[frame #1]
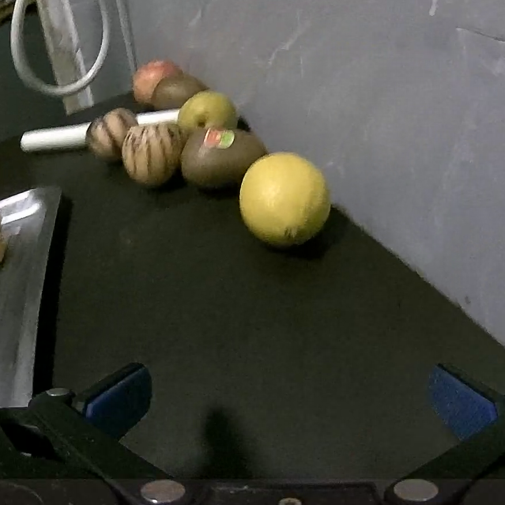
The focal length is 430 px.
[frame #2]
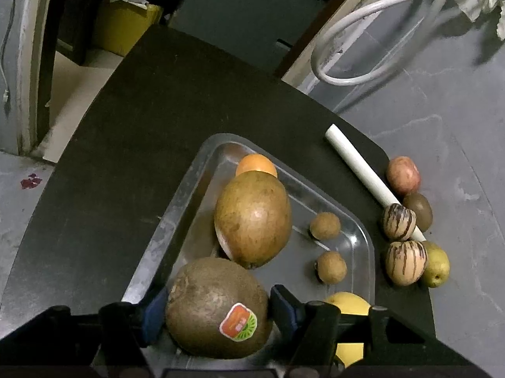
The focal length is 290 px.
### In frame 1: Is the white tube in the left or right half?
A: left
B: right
A: left

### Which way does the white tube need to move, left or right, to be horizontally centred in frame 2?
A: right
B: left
B: left

